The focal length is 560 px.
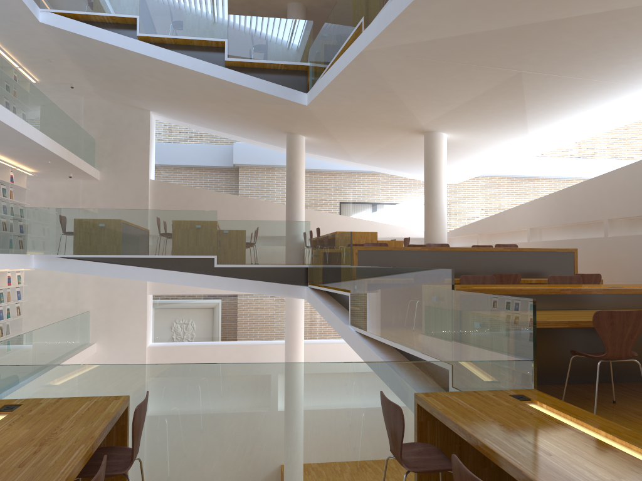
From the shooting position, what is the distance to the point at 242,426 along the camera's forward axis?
3.24 m

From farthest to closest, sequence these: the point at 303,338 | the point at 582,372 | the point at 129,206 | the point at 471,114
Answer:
the point at 129,206 > the point at 303,338 > the point at 471,114 > the point at 582,372

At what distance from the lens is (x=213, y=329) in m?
14.0

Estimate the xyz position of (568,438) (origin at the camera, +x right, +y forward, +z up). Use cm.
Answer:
(108, 242, -86)

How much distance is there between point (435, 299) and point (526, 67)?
3.67 metres

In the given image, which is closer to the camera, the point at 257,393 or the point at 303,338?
the point at 257,393

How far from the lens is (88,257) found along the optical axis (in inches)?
360

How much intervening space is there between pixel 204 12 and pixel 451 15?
554 cm

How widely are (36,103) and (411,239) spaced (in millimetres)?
9418

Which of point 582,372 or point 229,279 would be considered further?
point 229,279

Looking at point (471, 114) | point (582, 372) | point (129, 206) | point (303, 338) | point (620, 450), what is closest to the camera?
point (620, 450)

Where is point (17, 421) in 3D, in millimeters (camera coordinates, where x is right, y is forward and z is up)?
(-1440, 2642, -859)

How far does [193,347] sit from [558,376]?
10.6 metres

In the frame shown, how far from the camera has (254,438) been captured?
128 inches

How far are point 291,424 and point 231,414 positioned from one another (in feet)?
1.16

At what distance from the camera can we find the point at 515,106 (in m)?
8.37

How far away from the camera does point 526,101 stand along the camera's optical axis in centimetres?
804

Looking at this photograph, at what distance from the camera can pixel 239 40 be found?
9.69m

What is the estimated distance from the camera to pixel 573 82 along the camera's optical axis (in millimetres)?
7162

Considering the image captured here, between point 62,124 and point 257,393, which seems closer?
point 257,393

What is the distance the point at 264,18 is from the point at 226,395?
8.13 metres

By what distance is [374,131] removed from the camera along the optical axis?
11.1 m

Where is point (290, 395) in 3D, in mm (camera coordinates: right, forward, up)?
(-179, 3266, -912)
